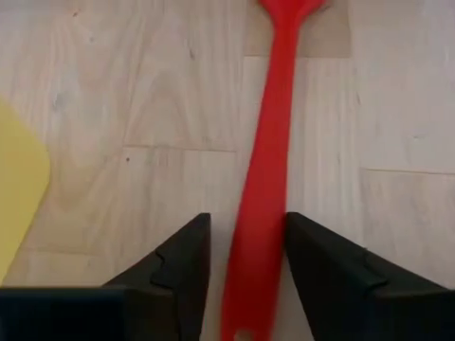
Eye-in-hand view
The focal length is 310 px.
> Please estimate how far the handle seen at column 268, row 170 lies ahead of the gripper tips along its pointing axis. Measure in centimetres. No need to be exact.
1 cm
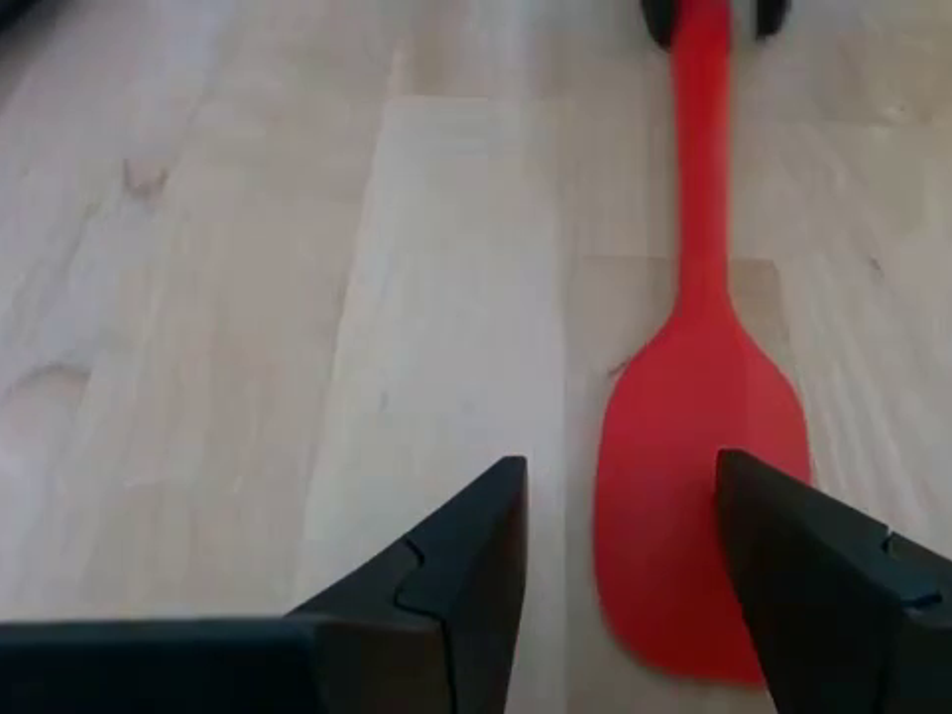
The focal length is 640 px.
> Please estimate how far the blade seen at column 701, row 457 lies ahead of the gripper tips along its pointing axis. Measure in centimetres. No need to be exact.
1 cm
